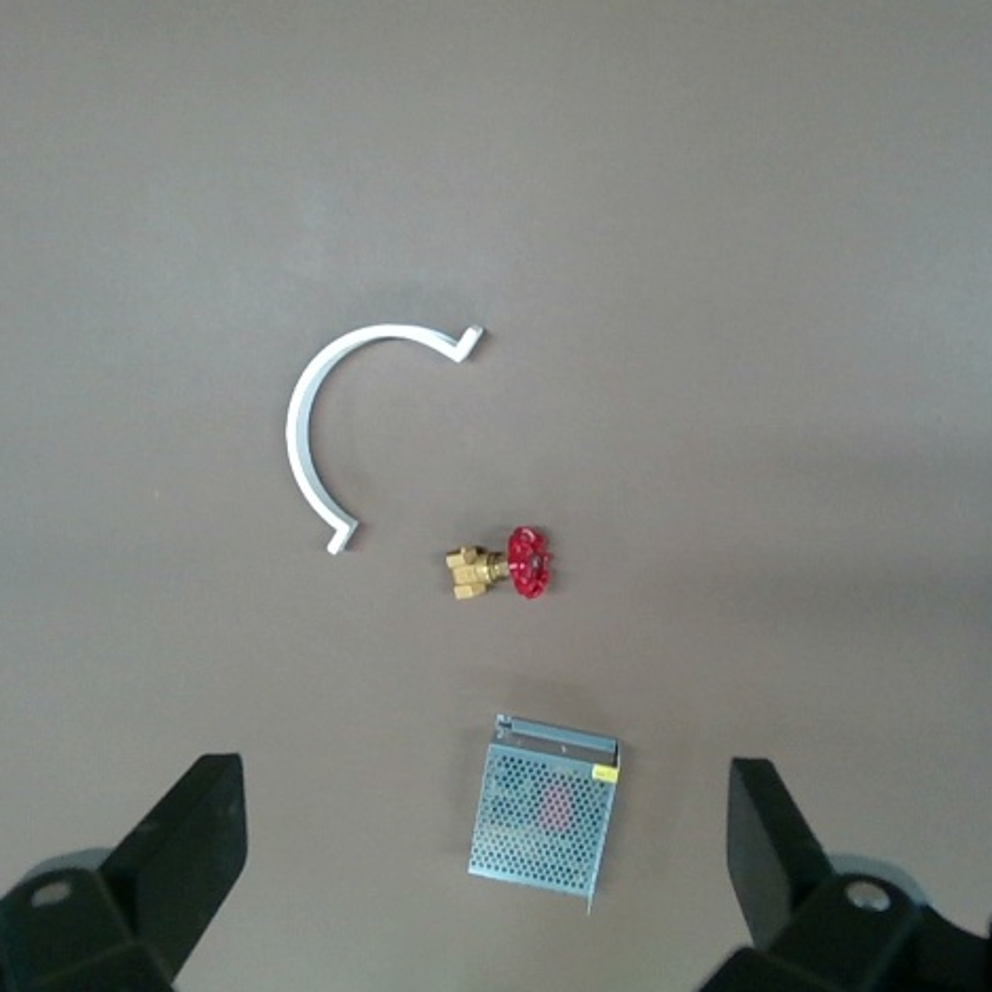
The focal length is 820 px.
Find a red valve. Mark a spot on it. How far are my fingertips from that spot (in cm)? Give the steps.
Where the fingertips would meet: at (486, 803), depth: about 16.4 cm
Red valve: at (527, 548), depth: about 58.7 cm
Forward = object depth - fingertip depth = 58.7 - 16.4 = 42.3 cm
Right of the fingertips: about 0.3 cm
Down from the fingertips: about -2.3 cm
Distance = sqrt(forward^2 + right^2 + down^2) = sqrt(42.3^2 + 0.3^2 + (-2.3)^2) = 42.4 cm
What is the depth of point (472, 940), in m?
0.68
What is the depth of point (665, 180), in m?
0.57
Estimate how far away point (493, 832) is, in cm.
63.0
